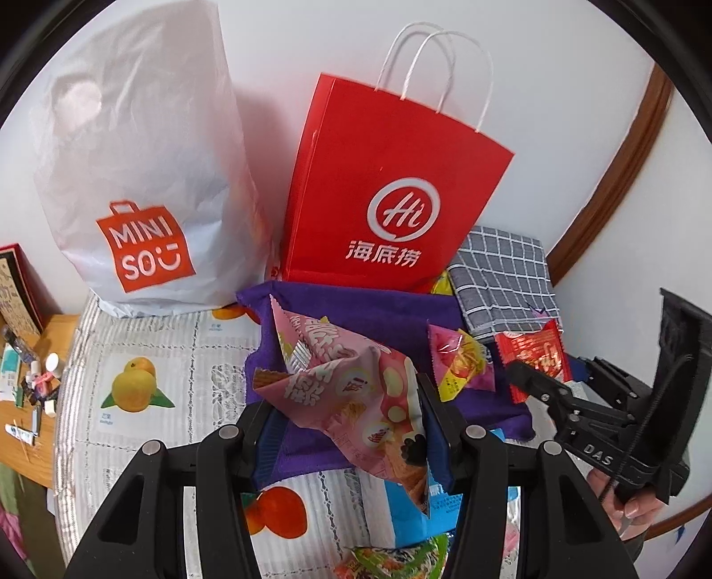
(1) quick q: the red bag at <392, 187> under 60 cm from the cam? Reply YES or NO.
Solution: YES
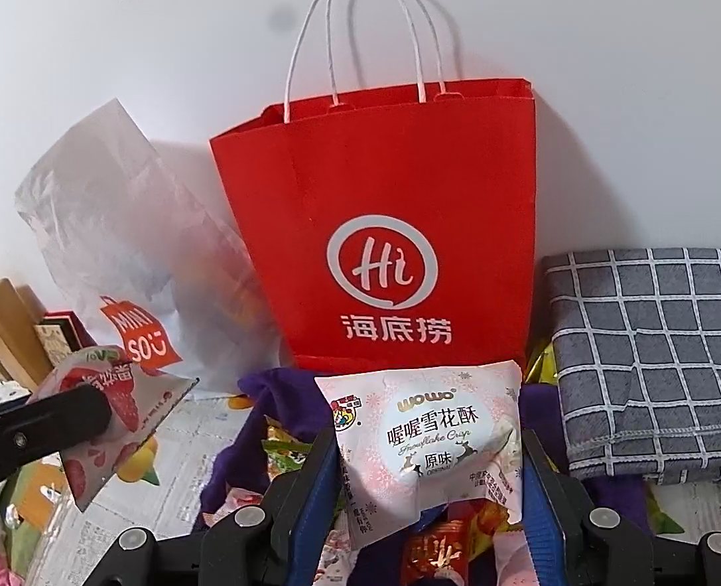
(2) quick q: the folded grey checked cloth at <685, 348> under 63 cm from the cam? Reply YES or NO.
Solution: YES
